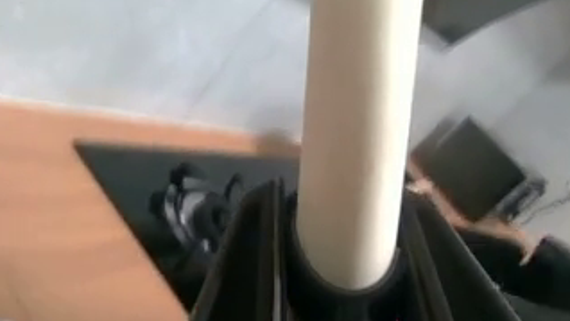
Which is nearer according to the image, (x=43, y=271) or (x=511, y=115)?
(x=43, y=271)

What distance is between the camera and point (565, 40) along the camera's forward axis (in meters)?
1.934

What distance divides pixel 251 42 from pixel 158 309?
0.527m

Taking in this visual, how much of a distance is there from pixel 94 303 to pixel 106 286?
0.116 ft

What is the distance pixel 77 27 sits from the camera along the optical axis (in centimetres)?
79.9

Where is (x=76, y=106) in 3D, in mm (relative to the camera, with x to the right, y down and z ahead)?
(-308, -77, 873)

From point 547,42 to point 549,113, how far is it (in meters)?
0.351

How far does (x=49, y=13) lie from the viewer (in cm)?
75.4

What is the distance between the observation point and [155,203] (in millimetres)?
804

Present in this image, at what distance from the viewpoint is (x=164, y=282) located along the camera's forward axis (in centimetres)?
69.4

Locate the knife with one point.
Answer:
(362,81)

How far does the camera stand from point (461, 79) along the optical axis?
1.649 metres

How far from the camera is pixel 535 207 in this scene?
207.2 cm

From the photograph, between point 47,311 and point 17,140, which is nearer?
point 47,311

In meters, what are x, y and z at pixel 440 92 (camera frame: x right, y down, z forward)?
(0.420, -0.182, 1.614)

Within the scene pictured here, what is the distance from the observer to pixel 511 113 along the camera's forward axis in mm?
2155

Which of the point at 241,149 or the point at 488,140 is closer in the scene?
the point at 241,149

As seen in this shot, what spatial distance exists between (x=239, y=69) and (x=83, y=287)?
1.859 ft
